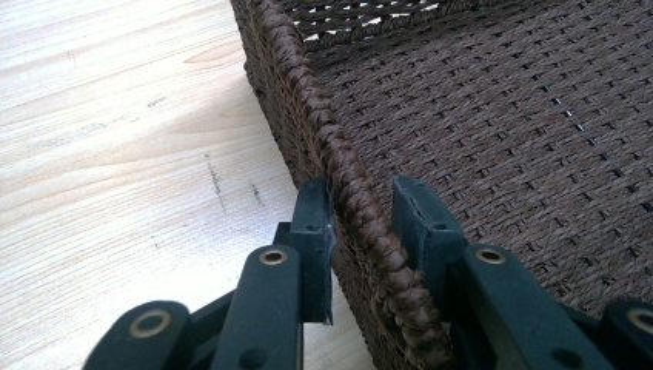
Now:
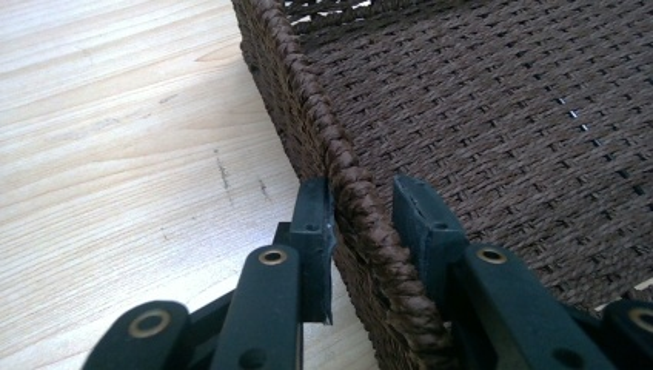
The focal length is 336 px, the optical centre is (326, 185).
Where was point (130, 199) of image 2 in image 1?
[118, 207]
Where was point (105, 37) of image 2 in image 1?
[89, 38]
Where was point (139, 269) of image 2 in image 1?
[129, 279]
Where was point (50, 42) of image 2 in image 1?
[30, 43]
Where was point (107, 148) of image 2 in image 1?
[93, 154]
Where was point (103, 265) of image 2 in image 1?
[92, 276]
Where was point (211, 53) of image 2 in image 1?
[200, 54]
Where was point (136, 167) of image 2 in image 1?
[124, 173]
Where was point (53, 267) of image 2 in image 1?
[38, 279]
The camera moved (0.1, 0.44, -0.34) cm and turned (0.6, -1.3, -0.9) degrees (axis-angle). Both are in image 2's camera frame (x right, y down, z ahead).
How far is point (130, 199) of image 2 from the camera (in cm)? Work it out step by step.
In image 1: (118, 207)
Lens distortion: small
Corrected for the turn = (118, 207) rotated by (-0.6, 1.3, 0.9) degrees = (128, 207)
Shift in y = 207 - 199 = 8 px, too small to triangulate
Depth by eye ≈ 20.5 cm
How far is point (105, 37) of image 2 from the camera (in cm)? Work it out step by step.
In image 1: (89, 38)
Lens distortion: small
Corrected for the turn = (89, 38) rotated by (-0.6, 1.3, 0.9) degrees = (104, 41)
Shift in y = 41 - 37 = 4 px, too small to triangulate
Depth by eye ≈ 25.8 cm
